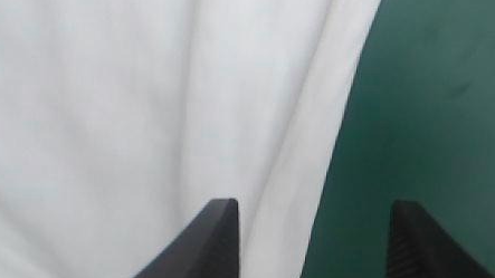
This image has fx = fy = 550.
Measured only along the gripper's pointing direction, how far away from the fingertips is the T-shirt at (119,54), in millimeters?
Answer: Still 95 mm.
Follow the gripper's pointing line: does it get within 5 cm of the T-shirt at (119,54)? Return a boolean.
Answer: false
